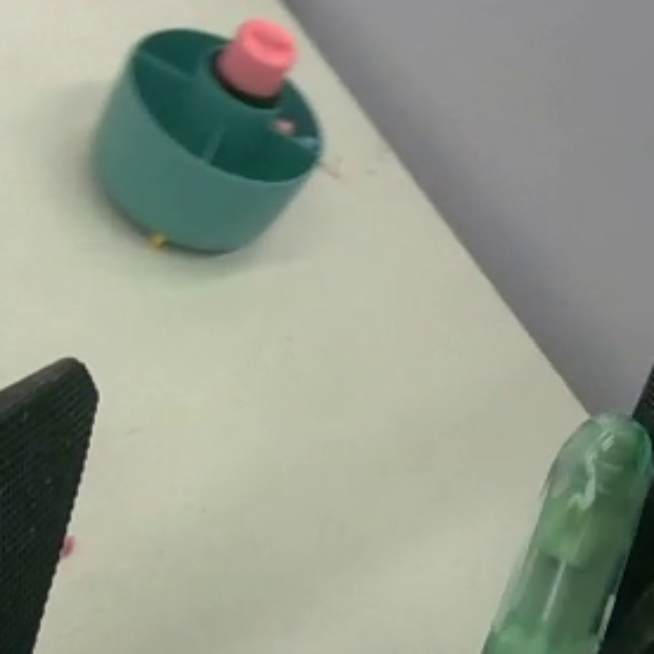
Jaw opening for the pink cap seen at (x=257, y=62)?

4.1 cm.

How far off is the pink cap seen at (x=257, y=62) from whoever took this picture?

60.1 cm.

